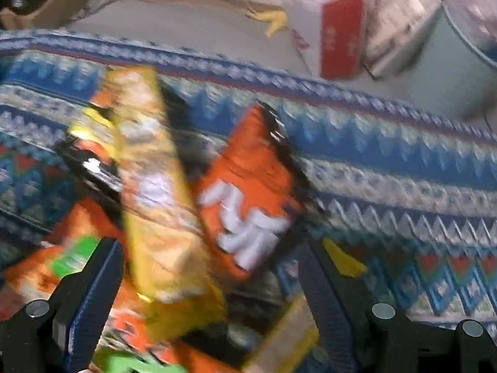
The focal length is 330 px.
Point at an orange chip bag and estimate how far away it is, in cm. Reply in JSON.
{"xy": [250, 193], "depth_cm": 20.6}
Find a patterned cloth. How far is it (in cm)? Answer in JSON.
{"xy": [428, 193], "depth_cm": 26.7}
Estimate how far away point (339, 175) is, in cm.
28.2
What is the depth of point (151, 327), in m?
0.156
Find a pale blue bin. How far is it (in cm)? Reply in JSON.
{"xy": [455, 80], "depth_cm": 57.5}
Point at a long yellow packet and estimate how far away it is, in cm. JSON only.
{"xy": [166, 249], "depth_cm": 17.1}
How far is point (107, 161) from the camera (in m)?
0.272
